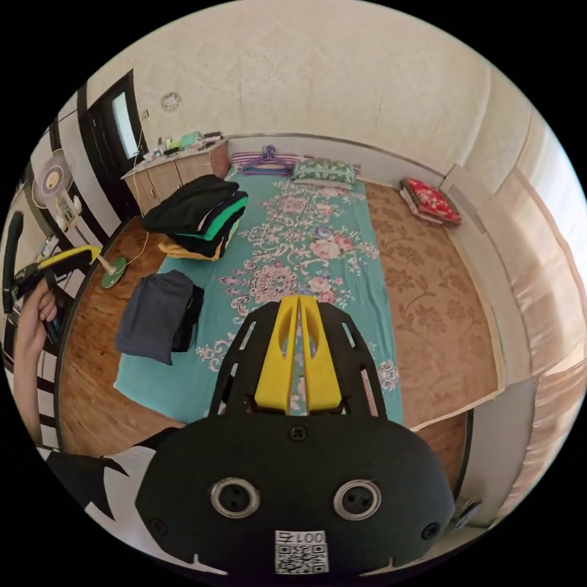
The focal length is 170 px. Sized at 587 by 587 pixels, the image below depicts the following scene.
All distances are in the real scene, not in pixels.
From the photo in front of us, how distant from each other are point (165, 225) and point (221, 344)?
22.86 inches

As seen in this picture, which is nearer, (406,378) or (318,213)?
(406,378)

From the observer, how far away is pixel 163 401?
56.8cm

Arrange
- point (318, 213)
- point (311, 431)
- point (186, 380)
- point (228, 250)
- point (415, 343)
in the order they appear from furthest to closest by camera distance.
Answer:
1. point (318, 213)
2. point (228, 250)
3. point (415, 343)
4. point (186, 380)
5. point (311, 431)

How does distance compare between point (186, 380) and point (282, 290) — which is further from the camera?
point (282, 290)

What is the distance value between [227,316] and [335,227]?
38.35 inches

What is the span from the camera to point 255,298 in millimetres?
868

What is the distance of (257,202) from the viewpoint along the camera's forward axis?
1321mm

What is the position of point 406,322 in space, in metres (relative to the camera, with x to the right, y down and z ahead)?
(0.640, 0.133, 0.866)

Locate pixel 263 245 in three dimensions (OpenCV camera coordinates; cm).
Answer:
(-20.7, -34.6, 106.3)

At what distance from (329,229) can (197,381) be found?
124.1cm

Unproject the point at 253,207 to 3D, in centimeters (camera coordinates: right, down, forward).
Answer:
(-34.6, -75.6, 127.8)

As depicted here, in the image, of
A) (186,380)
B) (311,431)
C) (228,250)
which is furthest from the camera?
(228,250)

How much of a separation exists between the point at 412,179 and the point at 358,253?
170.2 centimetres

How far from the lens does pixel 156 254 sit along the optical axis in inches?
71.50

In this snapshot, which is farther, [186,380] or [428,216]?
[428,216]

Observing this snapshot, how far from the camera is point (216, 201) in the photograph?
2.214 ft

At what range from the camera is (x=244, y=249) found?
1042 millimetres

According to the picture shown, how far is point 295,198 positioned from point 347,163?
0.835 metres

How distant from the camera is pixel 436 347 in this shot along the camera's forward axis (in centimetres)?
79.5

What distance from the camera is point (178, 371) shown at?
0.653 meters

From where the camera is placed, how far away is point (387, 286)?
0.985m

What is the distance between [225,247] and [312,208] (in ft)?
2.632
